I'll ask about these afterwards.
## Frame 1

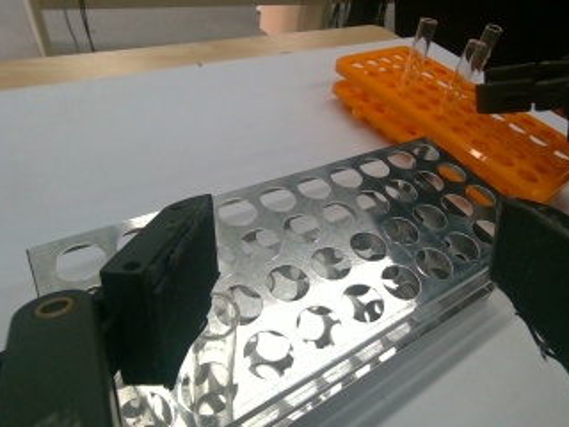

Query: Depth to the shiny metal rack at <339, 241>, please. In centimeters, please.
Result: 18.6 cm
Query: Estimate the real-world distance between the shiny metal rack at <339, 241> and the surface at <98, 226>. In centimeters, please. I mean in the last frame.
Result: 17.4 cm
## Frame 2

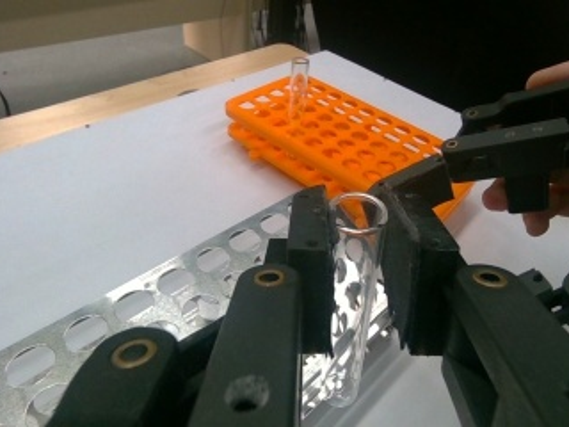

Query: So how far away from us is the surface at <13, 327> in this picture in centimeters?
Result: 26.5 cm
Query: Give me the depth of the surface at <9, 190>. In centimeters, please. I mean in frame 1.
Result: 28.4 cm
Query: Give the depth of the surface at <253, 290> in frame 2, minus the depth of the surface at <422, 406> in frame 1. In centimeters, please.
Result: -13.7 cm
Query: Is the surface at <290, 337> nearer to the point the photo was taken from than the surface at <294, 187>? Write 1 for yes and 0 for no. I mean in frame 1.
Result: 1
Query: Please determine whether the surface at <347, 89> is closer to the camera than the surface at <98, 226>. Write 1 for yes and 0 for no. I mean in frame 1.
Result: 0
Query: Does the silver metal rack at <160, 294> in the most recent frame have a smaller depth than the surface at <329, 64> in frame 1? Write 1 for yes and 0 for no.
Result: 1
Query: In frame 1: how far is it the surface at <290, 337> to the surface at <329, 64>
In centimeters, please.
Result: 43.2 cm
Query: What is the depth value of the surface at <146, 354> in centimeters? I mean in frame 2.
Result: 6.1 cm
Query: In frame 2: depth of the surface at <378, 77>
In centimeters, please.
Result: 58.5 cm
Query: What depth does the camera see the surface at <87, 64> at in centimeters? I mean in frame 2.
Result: 200.7 cm
